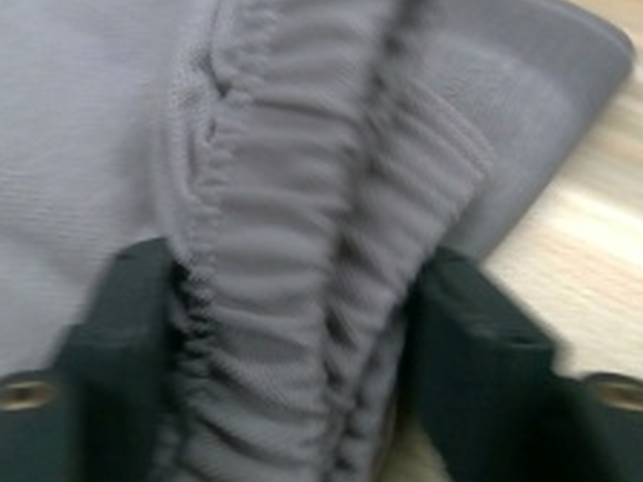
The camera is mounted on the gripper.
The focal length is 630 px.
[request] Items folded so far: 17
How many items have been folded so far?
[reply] 17 items
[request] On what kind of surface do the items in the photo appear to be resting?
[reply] They appear to be resting on a light surface that looks like wood.
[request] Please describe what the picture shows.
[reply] The picture shows a blurry close-up of grey fabric with gathered, stitched edges between two dark gripper fingers, above a pale surface.
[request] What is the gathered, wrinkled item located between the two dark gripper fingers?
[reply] It is a piece of grey fabric with a gathered, elasticated edge.
[request] Please tell me the depth of the spot near (325, 164) as seen from the camera. (in centimetres)
[reply] 8.4
